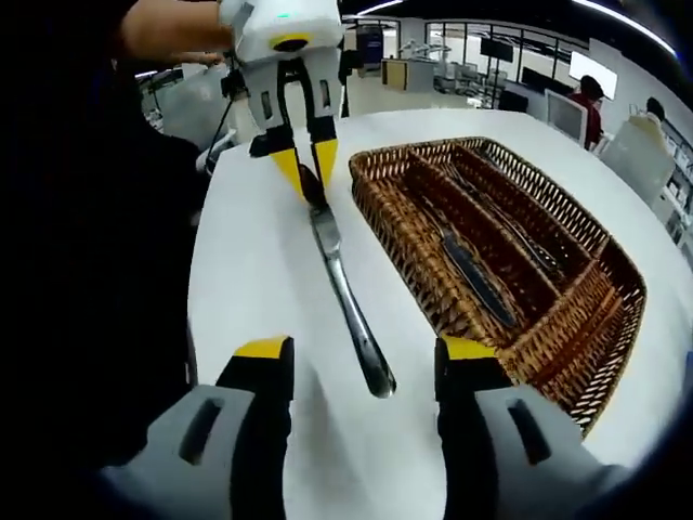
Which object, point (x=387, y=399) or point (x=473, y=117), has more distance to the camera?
Point (x=473, y=117).
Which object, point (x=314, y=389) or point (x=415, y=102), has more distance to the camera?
Point (x=415, y=102).
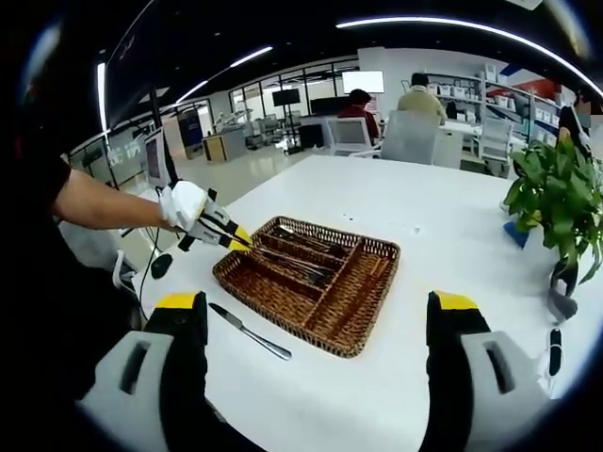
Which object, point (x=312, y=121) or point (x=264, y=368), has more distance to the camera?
Point (x=312, y=121).
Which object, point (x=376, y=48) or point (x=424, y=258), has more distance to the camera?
Point (x=376, y=48).
